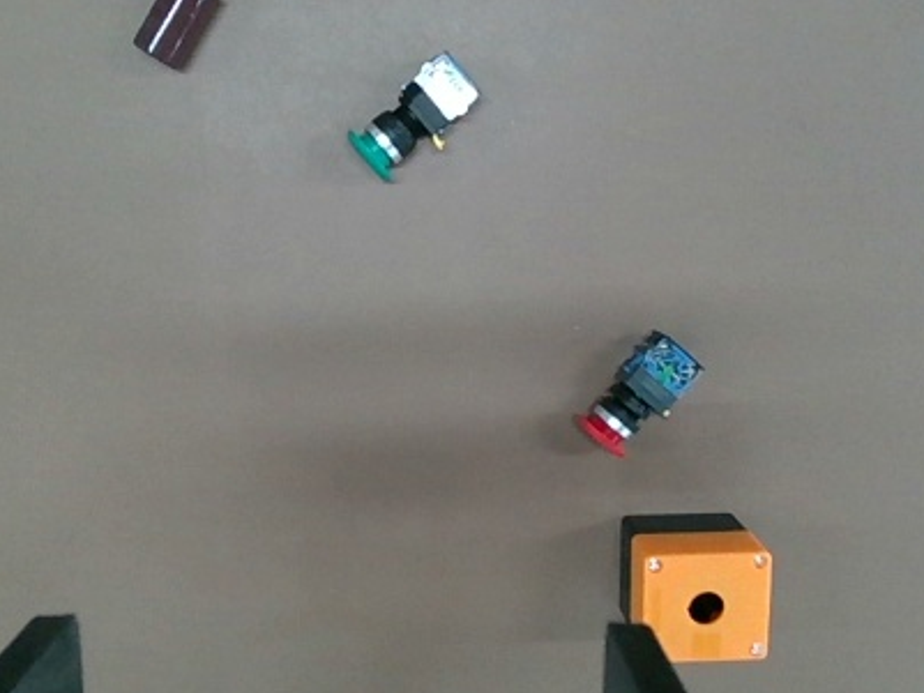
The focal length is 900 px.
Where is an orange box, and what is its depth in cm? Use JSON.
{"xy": [692, 567], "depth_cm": 54.0}
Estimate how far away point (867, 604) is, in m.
0.601
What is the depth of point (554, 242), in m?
0.561
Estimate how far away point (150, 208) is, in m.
0.559
